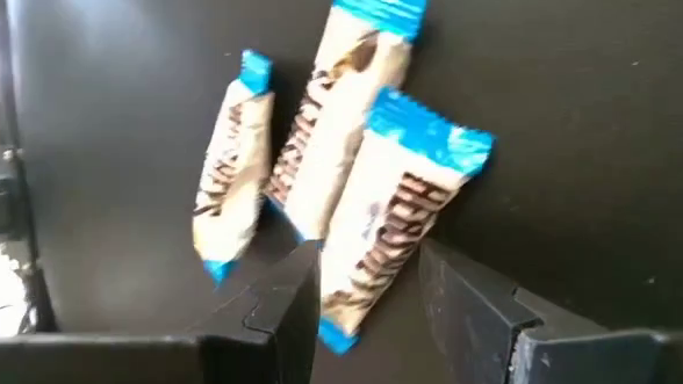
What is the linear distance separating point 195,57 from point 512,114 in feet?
0.485

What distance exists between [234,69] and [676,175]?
15.2cm

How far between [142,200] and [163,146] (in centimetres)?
4.8

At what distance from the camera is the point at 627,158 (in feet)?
0.269

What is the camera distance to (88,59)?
10.14 inches

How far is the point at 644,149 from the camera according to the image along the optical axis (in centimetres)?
8.0

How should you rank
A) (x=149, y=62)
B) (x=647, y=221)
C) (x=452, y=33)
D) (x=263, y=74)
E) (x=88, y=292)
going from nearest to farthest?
1. (x=647, y=221)
2. (x=452, y=33)
3. (x=263, y=74)
4. (x=149, y=62)
5. (x=88, y=292)

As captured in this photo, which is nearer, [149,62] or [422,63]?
[422,63]

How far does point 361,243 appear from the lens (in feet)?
0.379

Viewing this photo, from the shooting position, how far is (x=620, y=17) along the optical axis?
8.0 cm

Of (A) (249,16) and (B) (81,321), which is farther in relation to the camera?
(B) (81,321)

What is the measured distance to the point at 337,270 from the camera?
0.402ft

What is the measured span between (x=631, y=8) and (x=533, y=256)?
2.35 inches

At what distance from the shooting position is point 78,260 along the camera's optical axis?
33.4 centimetres

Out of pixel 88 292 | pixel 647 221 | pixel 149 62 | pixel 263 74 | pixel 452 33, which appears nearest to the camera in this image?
pixel 647 221

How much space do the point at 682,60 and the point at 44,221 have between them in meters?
0.471

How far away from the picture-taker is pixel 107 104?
250mm

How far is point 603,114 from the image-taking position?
8.4 cm

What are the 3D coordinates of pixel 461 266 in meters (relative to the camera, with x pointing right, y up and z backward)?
(0.027, -0.017, -0.084)

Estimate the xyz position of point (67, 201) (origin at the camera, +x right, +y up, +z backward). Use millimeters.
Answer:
(-241, -8, -327)

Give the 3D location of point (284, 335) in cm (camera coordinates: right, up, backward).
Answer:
(-1.0, -2.4, -6.2)

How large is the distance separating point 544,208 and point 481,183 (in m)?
0.017
